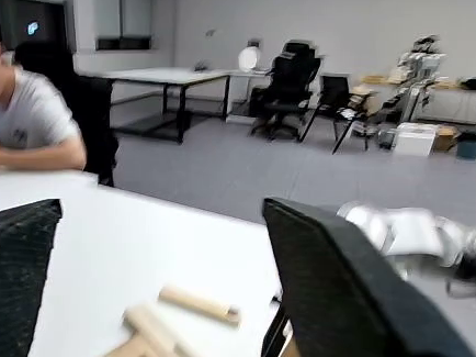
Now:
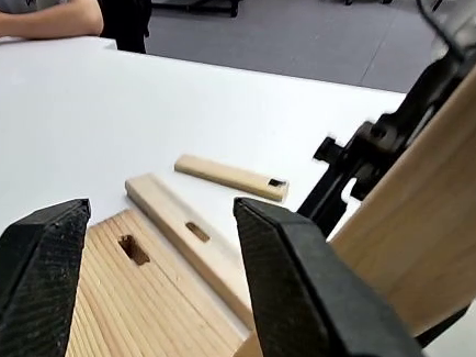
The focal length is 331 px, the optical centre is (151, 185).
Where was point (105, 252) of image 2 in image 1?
out of view
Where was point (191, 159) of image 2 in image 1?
[171, 292]
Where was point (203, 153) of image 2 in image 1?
[178, 284]
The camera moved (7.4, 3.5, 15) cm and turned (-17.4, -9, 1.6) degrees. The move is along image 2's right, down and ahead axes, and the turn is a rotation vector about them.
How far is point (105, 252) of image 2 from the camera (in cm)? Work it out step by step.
Match in image 1: out of view, so can't triangulate
Estimated depth ~ 30.6 cm
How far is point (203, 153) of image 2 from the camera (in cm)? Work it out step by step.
Match in image 1: (178, 284)
Lens distortion: small
Corrected for the turn = (178, 284) rotated by (17.4, 9, -1.6) degrees = (231, 180)
Parallax in x = 231 - 203 = 28 px
Pixels from centre = 231 - 151 = 80 px
Depth = (focal length * move right - pixels from centre * move ahead) / parallax = (331 * 7.4 - 80 * 15) / 28 = (2449.4 - 1200) / 28 = 1249.4 / 28 = 44.6 cm
